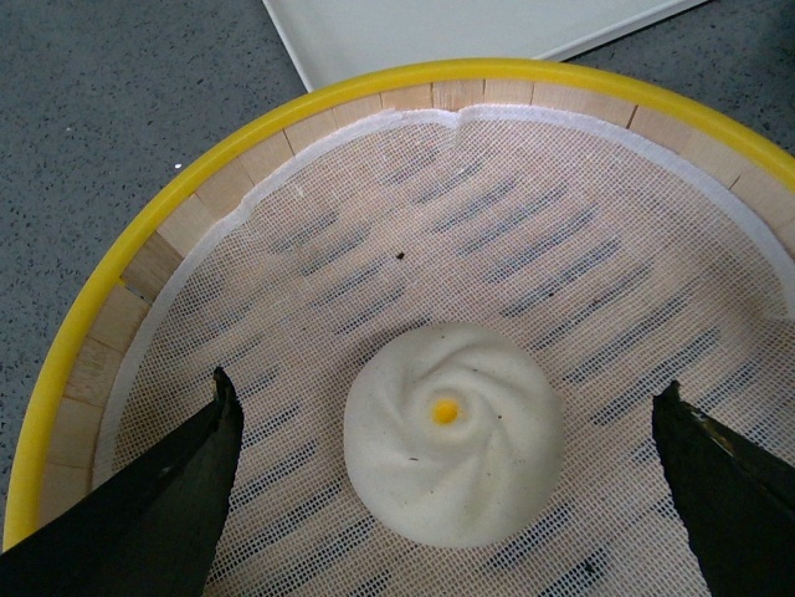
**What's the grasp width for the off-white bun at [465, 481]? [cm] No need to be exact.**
Best guess: 5 cm.

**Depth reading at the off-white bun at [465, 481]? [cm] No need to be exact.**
Estimated at 11 cm.

